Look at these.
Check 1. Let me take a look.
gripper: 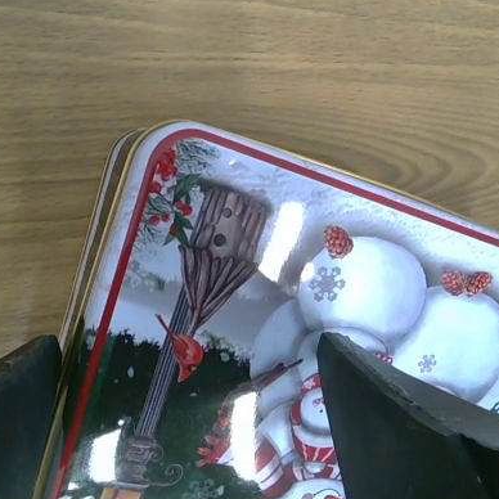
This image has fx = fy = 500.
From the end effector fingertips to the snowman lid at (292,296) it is 3cm.
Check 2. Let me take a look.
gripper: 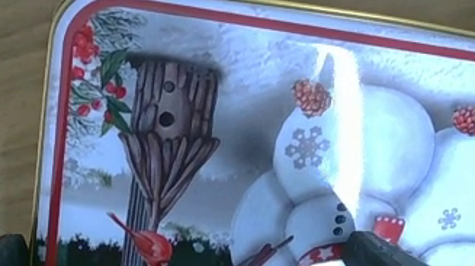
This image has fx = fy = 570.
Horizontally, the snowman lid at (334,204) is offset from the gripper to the right.
